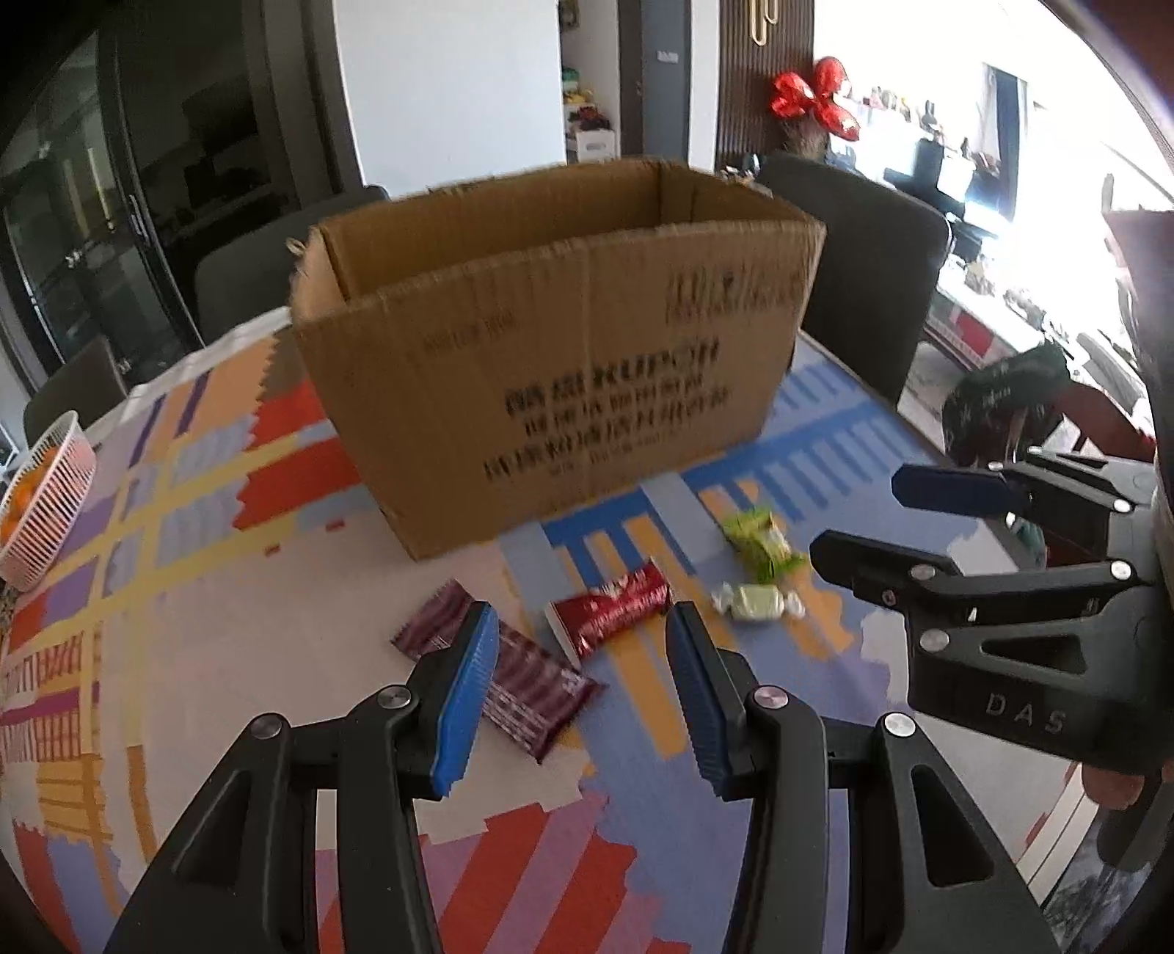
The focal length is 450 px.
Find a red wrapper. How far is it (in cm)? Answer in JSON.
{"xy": [613, 609], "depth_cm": 19.7}
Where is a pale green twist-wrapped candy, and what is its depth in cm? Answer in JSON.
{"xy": [756, 603], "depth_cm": 20.3}
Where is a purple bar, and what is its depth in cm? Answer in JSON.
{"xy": [507, 679], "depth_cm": 18.8}
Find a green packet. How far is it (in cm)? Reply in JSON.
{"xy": [760, 546], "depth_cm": 21.8}
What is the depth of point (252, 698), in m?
0.182
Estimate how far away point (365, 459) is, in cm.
16.6
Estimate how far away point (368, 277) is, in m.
0.232
